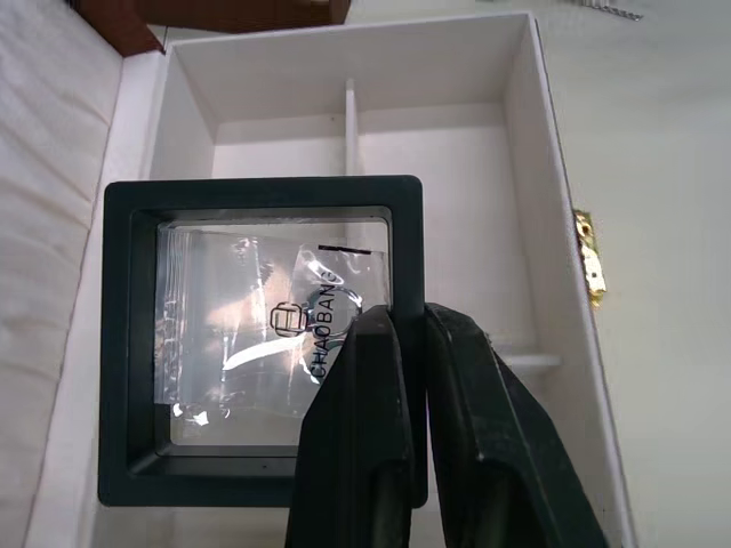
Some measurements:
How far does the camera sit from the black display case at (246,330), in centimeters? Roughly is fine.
10 cm
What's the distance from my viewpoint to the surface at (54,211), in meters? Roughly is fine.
0.16 m
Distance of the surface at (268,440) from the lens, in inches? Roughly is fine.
4 in
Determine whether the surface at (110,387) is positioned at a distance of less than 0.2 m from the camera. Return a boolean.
true
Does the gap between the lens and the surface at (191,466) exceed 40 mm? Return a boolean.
true
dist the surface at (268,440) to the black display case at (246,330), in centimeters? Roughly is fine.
3 cm
